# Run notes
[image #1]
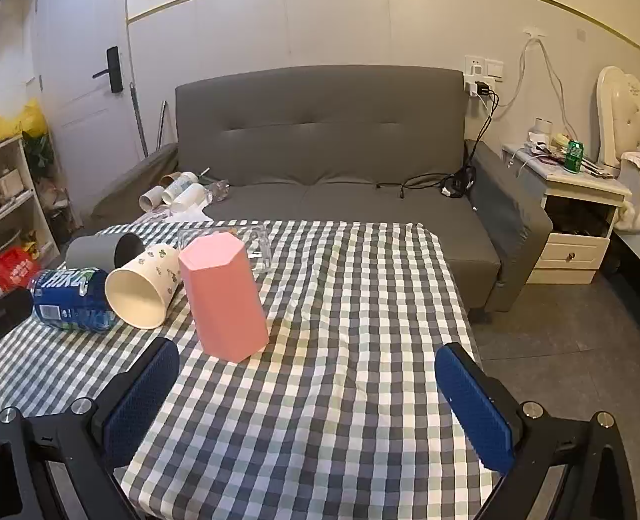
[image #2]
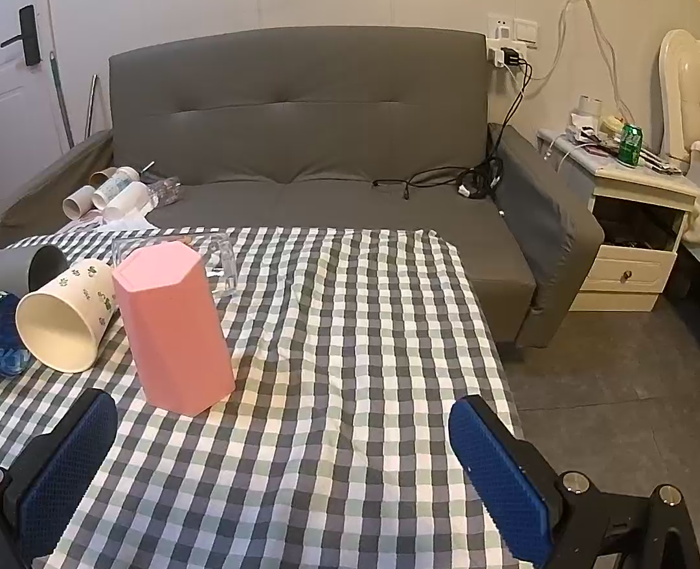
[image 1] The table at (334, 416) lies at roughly 20.4 cm from the camera.
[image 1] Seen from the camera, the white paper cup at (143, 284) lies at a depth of 28.0 cm.
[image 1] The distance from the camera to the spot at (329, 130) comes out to 105.8 cm.
